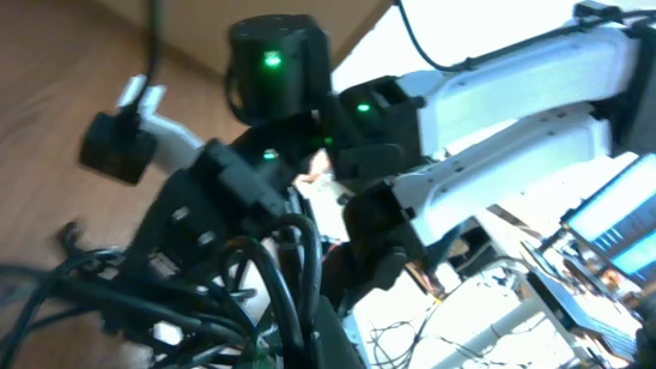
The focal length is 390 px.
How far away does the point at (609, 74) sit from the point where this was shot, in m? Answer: 0.319m
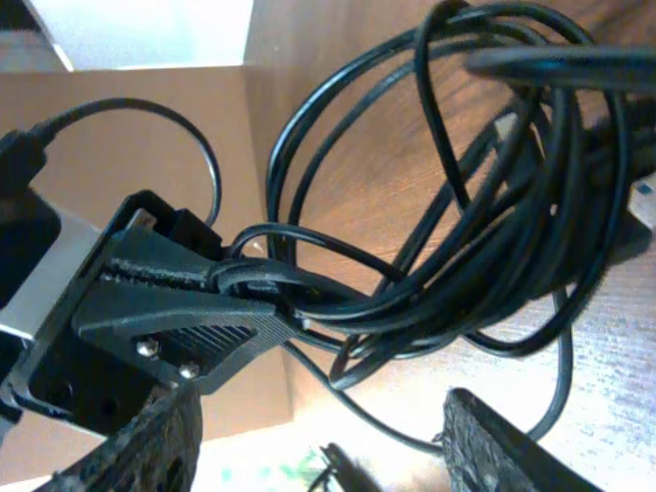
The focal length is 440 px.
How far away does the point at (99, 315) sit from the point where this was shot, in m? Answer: 0.155m
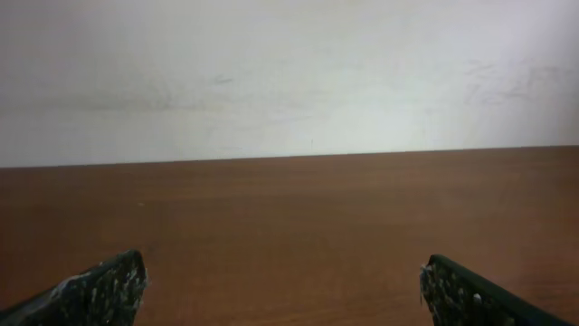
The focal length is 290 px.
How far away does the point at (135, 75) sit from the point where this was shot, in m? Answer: 0.552m
